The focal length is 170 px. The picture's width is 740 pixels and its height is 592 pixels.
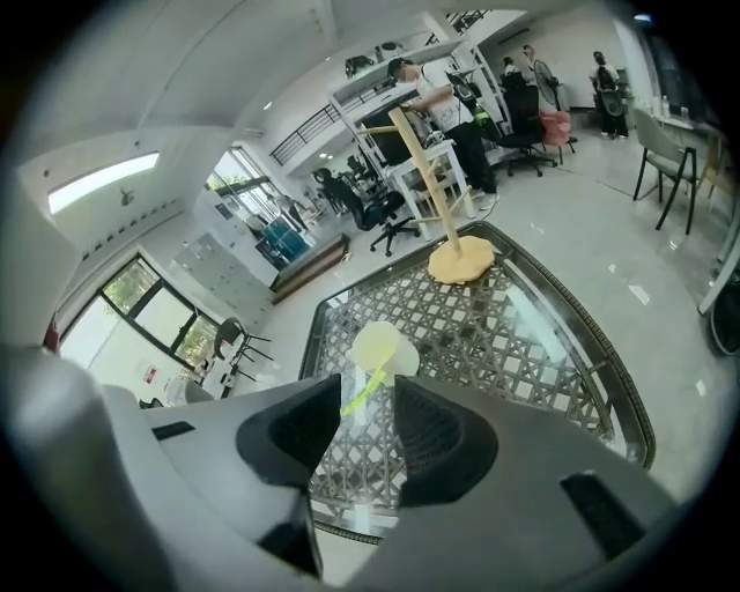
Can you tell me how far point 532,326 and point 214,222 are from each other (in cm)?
457.7

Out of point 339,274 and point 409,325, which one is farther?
point 339,274

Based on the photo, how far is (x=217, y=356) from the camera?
5.181ft

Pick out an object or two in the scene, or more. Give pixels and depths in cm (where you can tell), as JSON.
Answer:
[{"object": "cup", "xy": [384, 346], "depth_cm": 24.2}, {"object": "green star stick", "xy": [360, 397]}]

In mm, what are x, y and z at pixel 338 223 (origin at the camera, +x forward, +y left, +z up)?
(3487, 690, 1446)

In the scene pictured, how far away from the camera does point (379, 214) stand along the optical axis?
1.643 meters

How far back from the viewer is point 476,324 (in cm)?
27.6

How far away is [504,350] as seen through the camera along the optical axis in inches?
8.72

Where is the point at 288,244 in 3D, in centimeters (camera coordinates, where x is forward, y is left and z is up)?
(356.0, 181.8, 105.7)

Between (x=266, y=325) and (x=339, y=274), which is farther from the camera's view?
(x=266, y=325)

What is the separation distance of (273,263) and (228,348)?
2.514 metres

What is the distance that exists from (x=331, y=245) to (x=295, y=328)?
4.628ft

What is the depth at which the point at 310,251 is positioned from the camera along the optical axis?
10.412 ft

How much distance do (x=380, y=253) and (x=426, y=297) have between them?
1660 millimetres

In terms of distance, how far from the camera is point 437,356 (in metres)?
0.281

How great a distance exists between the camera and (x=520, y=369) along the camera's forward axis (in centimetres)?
19.1

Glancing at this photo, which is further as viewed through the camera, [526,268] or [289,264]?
[289,264]

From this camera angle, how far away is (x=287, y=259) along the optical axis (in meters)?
3.916
